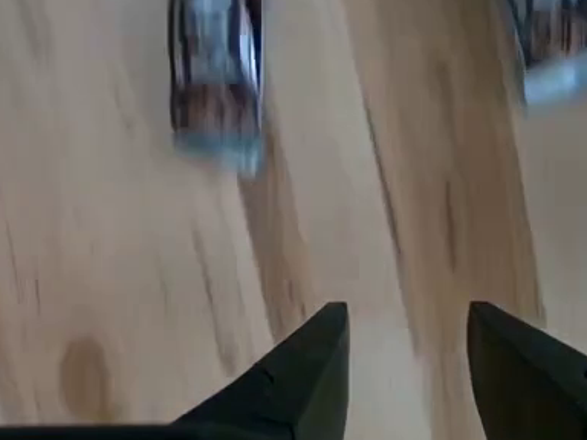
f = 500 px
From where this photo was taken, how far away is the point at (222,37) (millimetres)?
Estimated at 148 millimetres.
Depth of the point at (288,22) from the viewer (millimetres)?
Somewhere near 157 millimetres.
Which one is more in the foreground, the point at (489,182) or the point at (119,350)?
The point at (489,182) is closer to the camera.
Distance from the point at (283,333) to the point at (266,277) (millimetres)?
My estimate is 19 millimetres.
